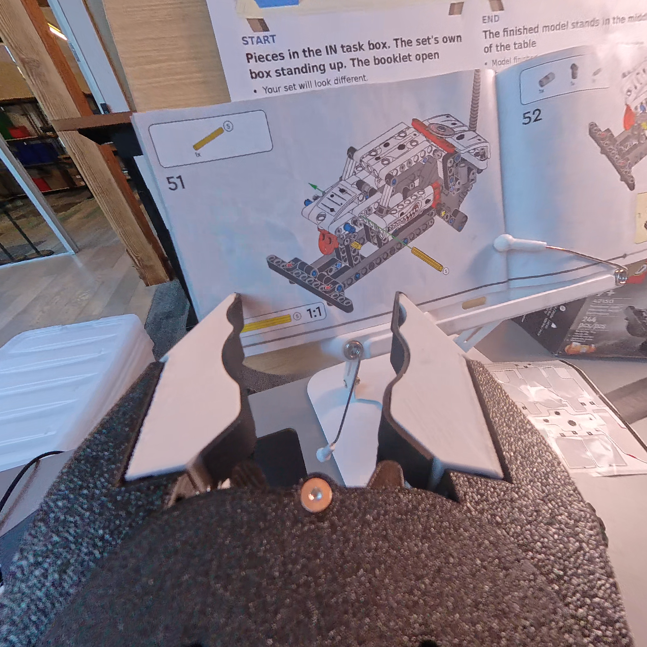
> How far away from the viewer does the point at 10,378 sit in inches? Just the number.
31.0
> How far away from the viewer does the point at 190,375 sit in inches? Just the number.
3.3
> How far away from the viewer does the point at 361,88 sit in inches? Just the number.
5.4
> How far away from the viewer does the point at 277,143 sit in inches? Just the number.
5.3
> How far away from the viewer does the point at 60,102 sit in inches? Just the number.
57.2
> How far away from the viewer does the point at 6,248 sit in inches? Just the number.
126.2
